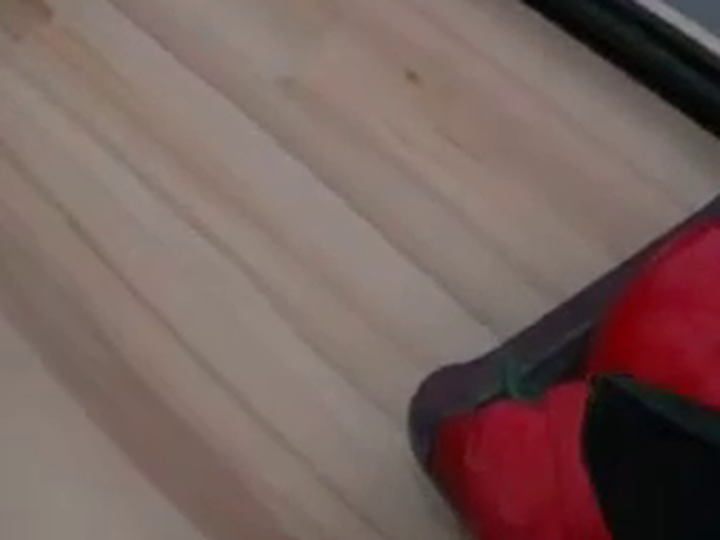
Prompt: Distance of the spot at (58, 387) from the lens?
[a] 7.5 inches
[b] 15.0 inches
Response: [b]

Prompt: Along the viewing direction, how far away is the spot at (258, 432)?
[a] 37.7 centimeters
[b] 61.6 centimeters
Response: [a]

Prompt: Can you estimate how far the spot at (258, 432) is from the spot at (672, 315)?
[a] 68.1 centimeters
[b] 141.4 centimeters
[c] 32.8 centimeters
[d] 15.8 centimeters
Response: [d]

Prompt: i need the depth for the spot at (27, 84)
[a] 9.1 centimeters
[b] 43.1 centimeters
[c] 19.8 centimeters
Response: [b]

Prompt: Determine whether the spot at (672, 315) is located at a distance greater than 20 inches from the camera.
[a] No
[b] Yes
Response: [a]

